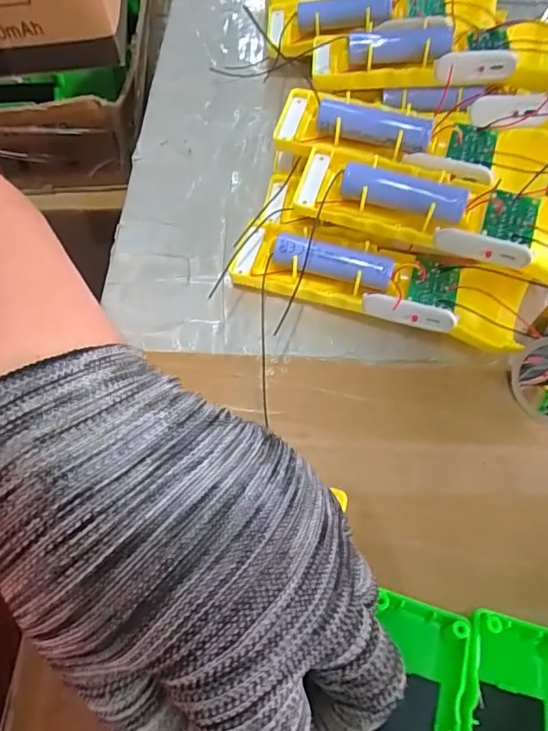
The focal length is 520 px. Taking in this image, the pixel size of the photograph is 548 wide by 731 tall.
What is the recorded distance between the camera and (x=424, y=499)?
24.8 centimetres

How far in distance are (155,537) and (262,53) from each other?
0.375 meters

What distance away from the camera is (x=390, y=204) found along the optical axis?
10.90 inches

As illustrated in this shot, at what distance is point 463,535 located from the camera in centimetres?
24.0

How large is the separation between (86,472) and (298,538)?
0.187ft

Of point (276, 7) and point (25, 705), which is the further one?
point (276, 7)

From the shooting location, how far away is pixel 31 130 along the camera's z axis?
38.6 cm

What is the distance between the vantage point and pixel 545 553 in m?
0.240

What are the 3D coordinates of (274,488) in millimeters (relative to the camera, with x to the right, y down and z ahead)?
(0, 34, 142)

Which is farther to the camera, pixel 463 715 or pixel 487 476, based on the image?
pixel 487 476

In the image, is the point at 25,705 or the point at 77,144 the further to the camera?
the point at 77,144

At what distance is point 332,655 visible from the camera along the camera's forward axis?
13.5cm

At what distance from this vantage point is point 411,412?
0.269m

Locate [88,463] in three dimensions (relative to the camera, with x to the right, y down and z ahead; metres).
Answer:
(-0.047, 0.025, 0.133)

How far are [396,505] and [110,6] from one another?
0.343m

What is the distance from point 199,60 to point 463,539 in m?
0.386

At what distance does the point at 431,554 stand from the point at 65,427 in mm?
173

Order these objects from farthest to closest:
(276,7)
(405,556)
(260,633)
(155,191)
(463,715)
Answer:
1. (276,7)
2. (155,191)
3. (405,556)
4. (463,715)
5. (260,633)

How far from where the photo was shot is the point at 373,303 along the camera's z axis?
27.9 centimetres

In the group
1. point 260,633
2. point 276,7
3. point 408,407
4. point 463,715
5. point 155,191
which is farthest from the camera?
point 276,7

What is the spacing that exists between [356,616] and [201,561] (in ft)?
0.163

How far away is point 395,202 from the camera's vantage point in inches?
10.83

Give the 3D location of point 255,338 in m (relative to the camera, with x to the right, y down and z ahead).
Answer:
(-0.010, -0.015, 0.293)
